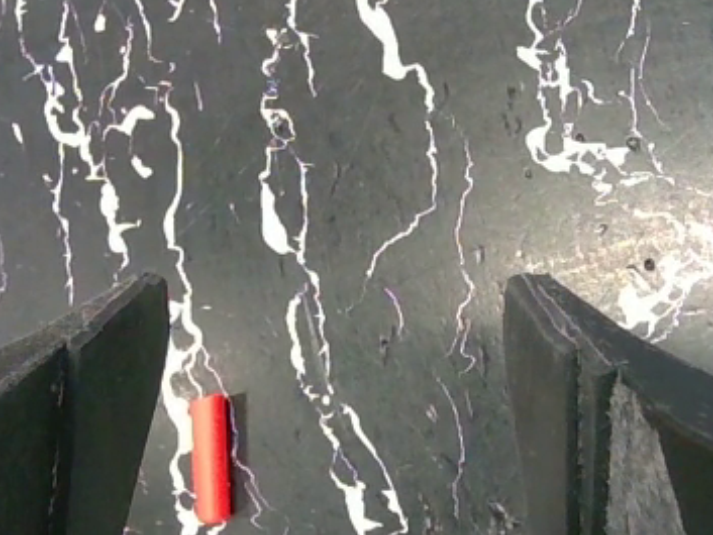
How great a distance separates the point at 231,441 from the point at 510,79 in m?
0.156

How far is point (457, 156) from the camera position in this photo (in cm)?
25.8

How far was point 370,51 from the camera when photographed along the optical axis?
0.898 ft

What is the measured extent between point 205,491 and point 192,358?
0.153 ft

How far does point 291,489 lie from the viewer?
0.273 meters

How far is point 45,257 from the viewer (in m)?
0.325

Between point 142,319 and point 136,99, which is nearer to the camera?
point 142,319

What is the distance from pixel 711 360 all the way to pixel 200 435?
16.5 cm

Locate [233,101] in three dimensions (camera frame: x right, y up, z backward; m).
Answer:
(-0.046, 0.062, -0.295)

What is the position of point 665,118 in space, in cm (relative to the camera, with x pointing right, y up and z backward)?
(9.3, 4.5, -23.3)

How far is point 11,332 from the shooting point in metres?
0.329

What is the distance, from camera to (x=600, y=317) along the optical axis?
11.7 cm

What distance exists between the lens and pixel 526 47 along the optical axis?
0.252 meters

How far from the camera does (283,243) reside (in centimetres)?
28.2

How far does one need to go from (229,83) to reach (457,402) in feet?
0.472

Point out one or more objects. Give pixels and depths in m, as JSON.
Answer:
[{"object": "red cap", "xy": [209, 457], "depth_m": 0.276}]

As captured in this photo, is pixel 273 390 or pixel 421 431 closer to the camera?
pixel 421 431

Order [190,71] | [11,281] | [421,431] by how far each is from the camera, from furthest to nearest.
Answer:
1. [11,281]
2. [190,71]
3. [421,431]
